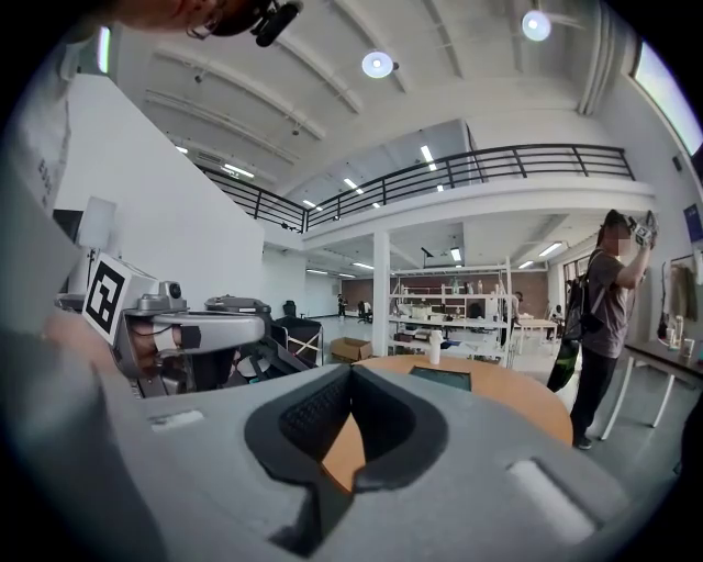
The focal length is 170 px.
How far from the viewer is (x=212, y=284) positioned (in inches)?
57.30

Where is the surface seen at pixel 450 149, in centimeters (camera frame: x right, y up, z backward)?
(298.0, 400.7, -385.9)

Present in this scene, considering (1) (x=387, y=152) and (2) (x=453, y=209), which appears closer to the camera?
(2) (x=453, y=209)

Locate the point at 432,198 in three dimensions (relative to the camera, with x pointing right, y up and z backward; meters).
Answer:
(1.289, 1.353, -2.405)

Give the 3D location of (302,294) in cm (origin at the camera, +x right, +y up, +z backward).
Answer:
(-175.3, -48.7, -558.9)

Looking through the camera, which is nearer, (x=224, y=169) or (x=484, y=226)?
(x=484, y=226)

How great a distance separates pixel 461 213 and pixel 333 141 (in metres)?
4.364

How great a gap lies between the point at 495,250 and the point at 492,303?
9.560 feet

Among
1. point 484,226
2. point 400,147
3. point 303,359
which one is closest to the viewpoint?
point 303,359

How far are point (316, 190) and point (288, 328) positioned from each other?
688.5cm

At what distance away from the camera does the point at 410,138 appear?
386.5cm

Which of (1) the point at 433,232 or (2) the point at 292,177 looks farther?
(2) the point at 292,177

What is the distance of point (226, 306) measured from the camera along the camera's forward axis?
1100 mm

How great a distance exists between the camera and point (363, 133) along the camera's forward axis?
3.541 meters

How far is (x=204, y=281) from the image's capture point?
1382 millimetres

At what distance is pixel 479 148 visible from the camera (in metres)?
2.252

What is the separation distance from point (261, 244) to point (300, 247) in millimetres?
2200

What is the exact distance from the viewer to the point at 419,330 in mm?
3008

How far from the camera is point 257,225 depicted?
204.9cm

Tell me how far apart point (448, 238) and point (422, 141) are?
3.123 metres

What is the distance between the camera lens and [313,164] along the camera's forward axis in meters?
4.566

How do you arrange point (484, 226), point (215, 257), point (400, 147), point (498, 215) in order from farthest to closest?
point (400, 147)
point (484, 226)
point (498, 215)
point (215, 257)

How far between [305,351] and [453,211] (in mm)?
2850
